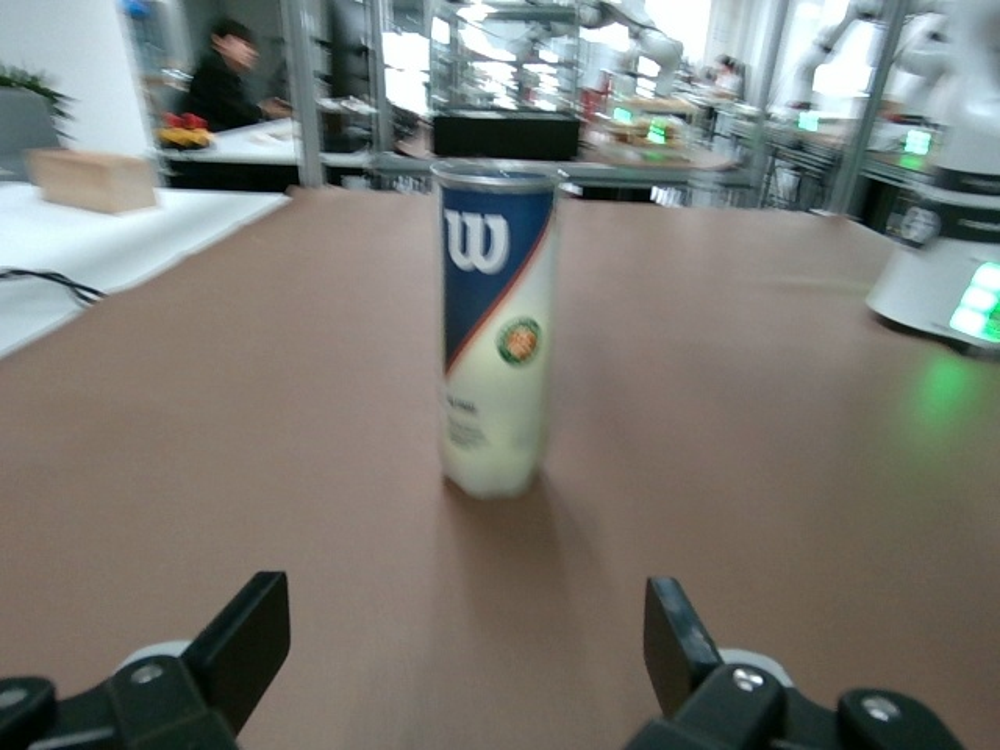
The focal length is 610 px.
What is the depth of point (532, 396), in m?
0.385
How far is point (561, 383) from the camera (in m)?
0.565
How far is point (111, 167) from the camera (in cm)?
112.7
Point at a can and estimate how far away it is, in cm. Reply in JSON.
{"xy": [494, 210], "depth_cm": 32.2}
